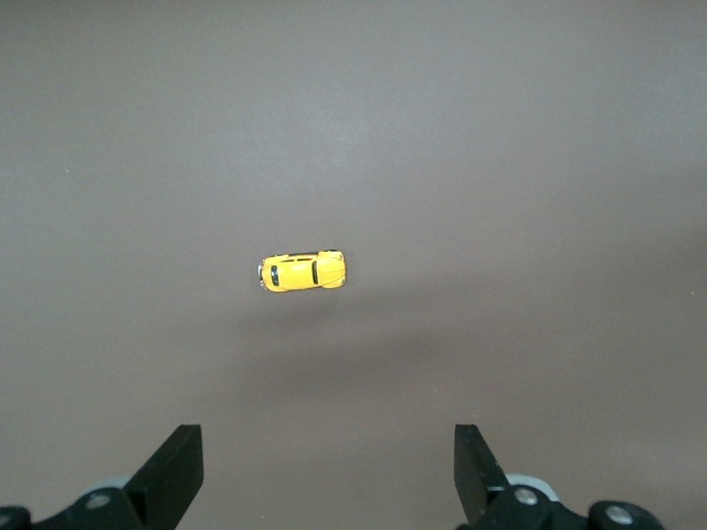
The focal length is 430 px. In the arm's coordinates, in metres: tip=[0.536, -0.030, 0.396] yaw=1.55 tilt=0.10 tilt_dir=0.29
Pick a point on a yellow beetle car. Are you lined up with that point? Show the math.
Yellow beetle car: at (283, 273)
Spot straight below the gripper: (339, 265)
Offset right in the image ≈ -0.071 m
Offset up in the image ≈ -0.007 m
Image right, in the arm's axes = (cos(yaw), sin(yaw)) = (cos(1.55), sin(1.55)) = (0.021, 1.000)
Image up, in the arm's axes = (-sin(yaw), cos(yaw)) = (-1.000, 0.021)
Move = offset right × image right + offset up × image up = -0.071 × (0.021, 1.000) + (-0.007) × (-1.000, 0.021) = (0.006, -0.071) m
New position = tip + move = (0.536, -0.030) + (0.006, -0.071) = (0.542, -0.101) m
Distance to move = √(0.006² + (-0.071)²) = 0.071 m
Lined up (within 0.02 m)? 0.071 ≥ 0.02, so no
